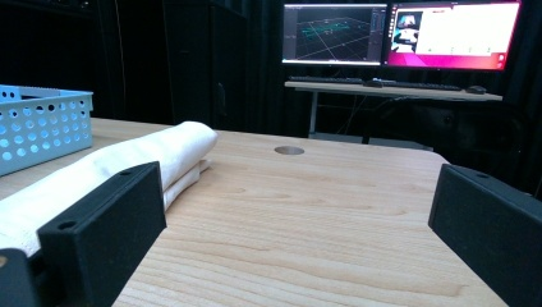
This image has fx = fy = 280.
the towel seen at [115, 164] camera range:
0.23 metres
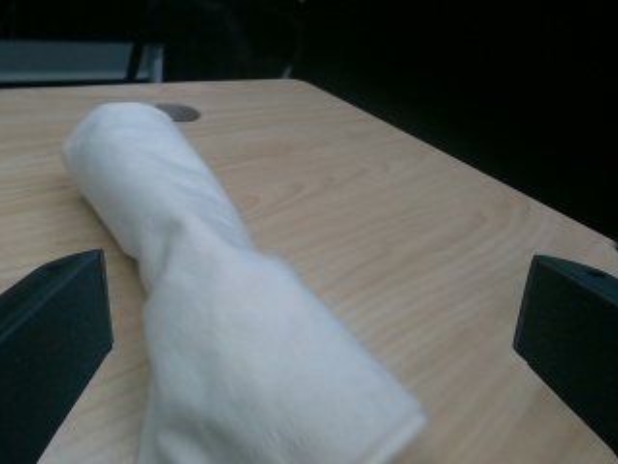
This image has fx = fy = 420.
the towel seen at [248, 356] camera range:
0.14 metres
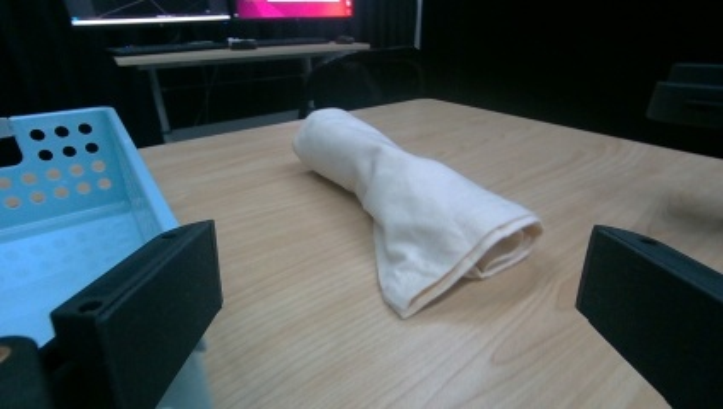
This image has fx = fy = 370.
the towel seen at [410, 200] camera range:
0.24 metres
